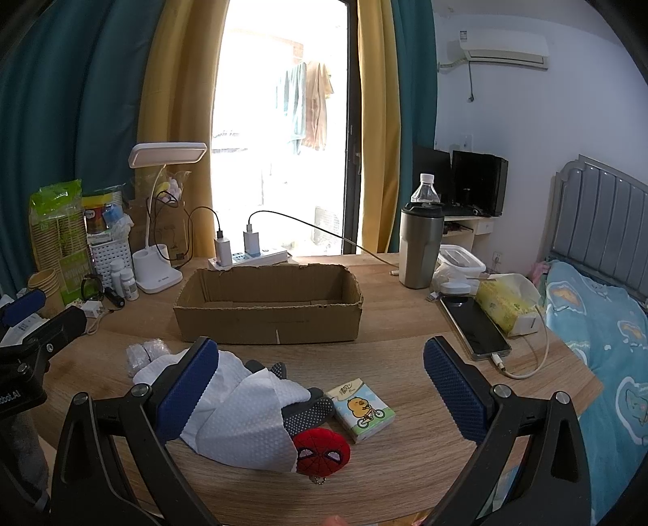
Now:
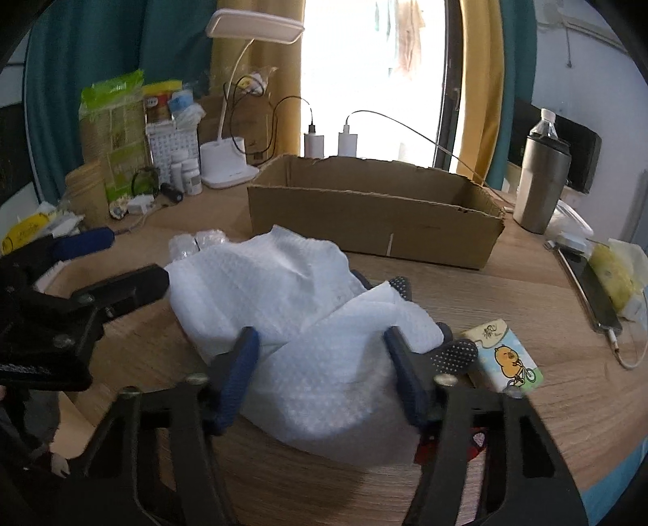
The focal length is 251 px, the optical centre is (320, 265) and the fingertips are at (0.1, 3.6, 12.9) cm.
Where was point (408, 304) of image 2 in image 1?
[282, 381]
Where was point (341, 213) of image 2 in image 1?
[238, 321]
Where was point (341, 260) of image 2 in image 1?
[236, 361]
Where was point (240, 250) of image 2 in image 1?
[177, 359]
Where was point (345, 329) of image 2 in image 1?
[244, 397]
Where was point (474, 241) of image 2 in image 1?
[341, 323]
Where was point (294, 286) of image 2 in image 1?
[212, 378]
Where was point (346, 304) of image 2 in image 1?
[240, 384]
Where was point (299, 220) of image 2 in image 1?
[211, 328]
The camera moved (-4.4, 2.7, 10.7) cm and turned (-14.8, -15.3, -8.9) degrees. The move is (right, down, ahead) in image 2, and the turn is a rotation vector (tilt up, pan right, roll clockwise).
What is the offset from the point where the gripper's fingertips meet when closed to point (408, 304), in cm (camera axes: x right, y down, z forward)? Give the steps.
In image 1: (282, 381)
Lens distortion: too large to triangulate
Depth ≈ 13.1 cm
Right of the camera ≈ 4.8 cm
Down from the camera ≈ 2.2 cm
From the fingertips = (right, down, depth) − fingertips = (4.8, 2.2, 13.1) − (0.1, 3.6, 12.9) = (4.7, -1.4, 0.2) cm
Would closing now pinch that exact spot? maybe
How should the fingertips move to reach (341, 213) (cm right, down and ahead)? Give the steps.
In image 1: (238, 321)
Lens distortion: too large to triangulate
Depth ≈ 22.5 cm
Right of the camera = (x − centre x) × depth ÷ focal length = (341 − 320) × 22.5 ÷ 251 = 1.9 cm
Down from the camera = (y − centre y) × depth ÷ focal length = (213 − 265) × 22.5 ÷ 251 = -4.7 cm
From the fingertips = (right, down, depth) − fingertips = (1.9, -4.7, 22.5) − (0.1, 3.6, 12.9) = (1.8, -8.3, 9.6) cm
Would closing now pinch that exact spot? no
